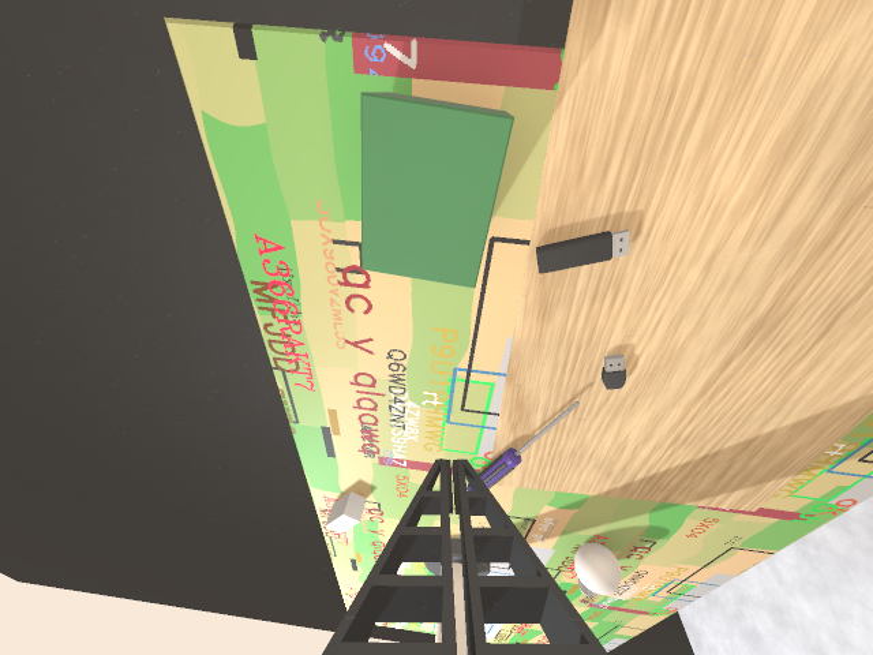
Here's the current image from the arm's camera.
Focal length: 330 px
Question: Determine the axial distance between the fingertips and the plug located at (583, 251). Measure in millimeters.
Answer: 85 mm

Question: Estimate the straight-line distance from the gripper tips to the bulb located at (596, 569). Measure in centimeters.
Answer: 35.9 cm

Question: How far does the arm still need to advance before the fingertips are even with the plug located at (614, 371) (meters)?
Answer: 0.100 m

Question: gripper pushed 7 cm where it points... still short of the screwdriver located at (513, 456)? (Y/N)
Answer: Y

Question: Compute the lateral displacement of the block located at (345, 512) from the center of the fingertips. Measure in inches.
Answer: 4.3 in to the left

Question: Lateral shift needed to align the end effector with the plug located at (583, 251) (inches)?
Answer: 3.0 in to the right

